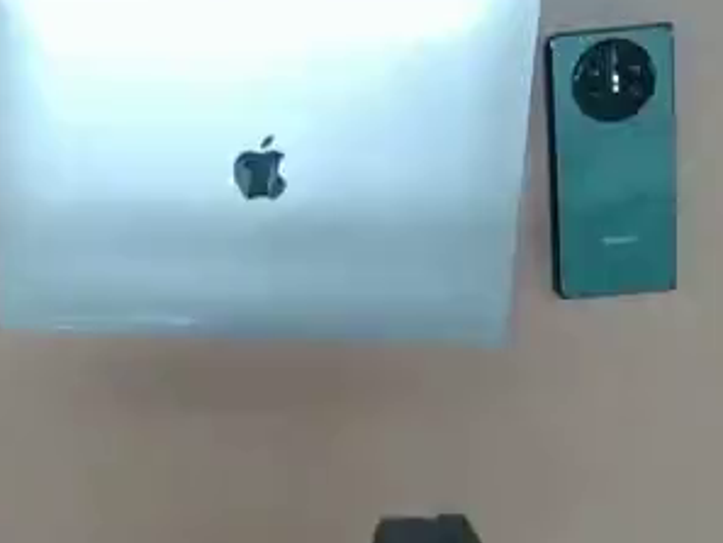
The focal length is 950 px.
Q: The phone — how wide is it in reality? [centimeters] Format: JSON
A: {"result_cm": 7.3}
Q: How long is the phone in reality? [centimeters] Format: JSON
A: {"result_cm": 15.4}
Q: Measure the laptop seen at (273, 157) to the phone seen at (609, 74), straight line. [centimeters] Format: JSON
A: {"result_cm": 19.7}
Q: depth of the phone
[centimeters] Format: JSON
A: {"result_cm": 53.5}
